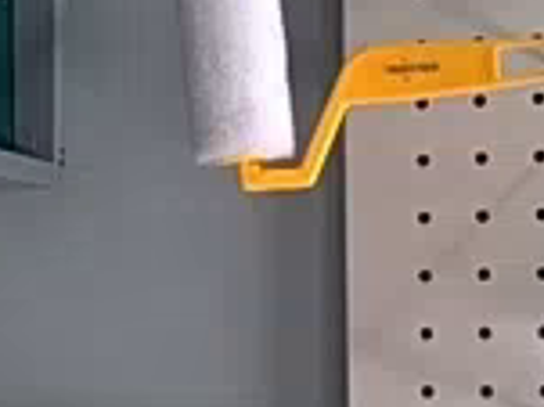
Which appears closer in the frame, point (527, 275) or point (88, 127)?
point (527, 275)

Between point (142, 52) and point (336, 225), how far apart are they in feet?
0.505

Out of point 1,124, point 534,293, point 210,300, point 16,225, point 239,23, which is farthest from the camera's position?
point 16,225

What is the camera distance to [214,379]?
1.461 feet

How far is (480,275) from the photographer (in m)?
0.383

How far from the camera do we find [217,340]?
447 mm

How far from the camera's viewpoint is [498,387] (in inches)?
14.64

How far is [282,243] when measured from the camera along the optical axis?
1.448 ft

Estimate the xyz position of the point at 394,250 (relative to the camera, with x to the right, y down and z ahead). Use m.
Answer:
(0.062, 0.024, 0.389)

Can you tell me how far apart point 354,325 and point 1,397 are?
0.747 ft

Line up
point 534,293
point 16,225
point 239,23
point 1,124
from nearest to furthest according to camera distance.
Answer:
point 239,23, point 1,124, point 534,293, point 16,225

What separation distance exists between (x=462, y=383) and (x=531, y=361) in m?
0.035

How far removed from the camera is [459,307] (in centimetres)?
37.9

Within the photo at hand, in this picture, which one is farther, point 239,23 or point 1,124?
point 1,124

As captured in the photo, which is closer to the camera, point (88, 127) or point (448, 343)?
point (448, 343)

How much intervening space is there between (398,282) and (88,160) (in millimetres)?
202

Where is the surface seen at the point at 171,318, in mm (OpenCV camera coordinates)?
(-57, 67, 454)

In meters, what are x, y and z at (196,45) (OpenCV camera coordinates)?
(-0.029, -0.062, 0.314)

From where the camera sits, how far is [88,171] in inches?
18.61

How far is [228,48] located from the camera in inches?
12.18

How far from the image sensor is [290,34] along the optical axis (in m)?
0.448

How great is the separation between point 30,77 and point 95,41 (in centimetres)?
14.7

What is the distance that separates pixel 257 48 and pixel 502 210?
15.1cm
